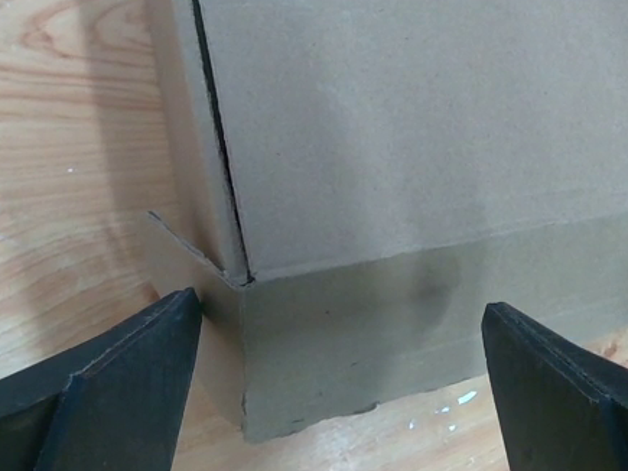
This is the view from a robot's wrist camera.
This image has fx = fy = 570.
Estimate how far from the lens pixel <386, 438> is. Use inches.
Answer: About 8 in.
Estimate how far from the lens pixel <54, 366> is. Use inches.
Answer: About 4 in.
Estimate how far from the lens pixel <38, 44> is. Use inches.
Answer: About 7 in.
Estimate how far from the lens pixel <530, 185> is. Use inches.
Answer: About 6 in.
